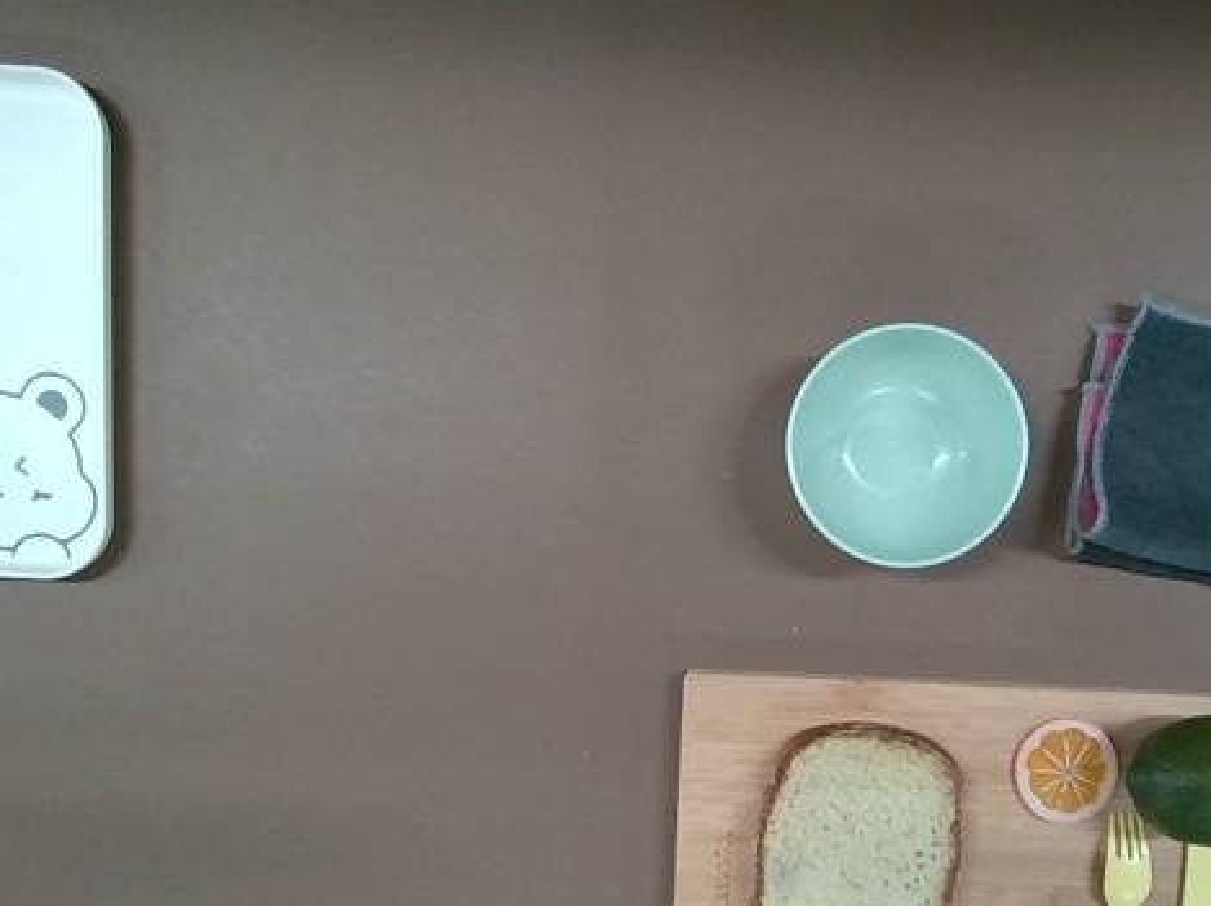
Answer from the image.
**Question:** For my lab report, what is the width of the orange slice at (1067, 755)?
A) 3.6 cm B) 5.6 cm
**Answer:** B

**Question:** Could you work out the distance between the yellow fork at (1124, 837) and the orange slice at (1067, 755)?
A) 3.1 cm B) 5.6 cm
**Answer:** B

